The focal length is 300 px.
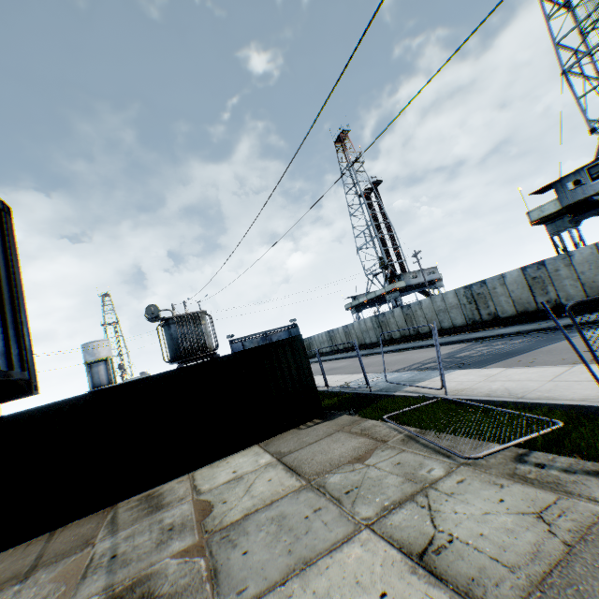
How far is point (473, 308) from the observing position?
22.0m

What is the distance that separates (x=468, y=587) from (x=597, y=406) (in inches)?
194

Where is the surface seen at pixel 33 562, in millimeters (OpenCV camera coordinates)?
(-5282, 5227, 5941)

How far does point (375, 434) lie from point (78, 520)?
25.4 feet

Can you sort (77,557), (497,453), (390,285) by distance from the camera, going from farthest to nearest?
(390,285) > (77,557) > (497,453)

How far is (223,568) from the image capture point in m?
4.14

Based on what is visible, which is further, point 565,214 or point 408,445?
point 565,214

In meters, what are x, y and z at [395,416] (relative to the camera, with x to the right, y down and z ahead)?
(2.74, 3.32, 8.54)

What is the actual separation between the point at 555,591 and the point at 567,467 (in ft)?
7.14

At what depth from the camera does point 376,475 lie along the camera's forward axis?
17.8 feet

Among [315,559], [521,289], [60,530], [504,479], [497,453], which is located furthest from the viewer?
[521,289]

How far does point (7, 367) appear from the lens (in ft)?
12.3

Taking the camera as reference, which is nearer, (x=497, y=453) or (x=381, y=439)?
(x=497, y=453)

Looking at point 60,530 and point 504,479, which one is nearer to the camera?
point 504,479

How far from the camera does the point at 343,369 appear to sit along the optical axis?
24.2m

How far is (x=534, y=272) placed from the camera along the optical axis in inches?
710

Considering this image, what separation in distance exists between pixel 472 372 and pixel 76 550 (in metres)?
11.9

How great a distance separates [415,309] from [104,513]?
25.1 metres

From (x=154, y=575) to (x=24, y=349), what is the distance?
12.5 ft

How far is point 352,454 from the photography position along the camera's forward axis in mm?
6676

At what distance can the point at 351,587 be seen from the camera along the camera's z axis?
3.24m

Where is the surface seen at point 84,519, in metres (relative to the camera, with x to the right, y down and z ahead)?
(-5.32, 5.46, 7.42)

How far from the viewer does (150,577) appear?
14.4ft
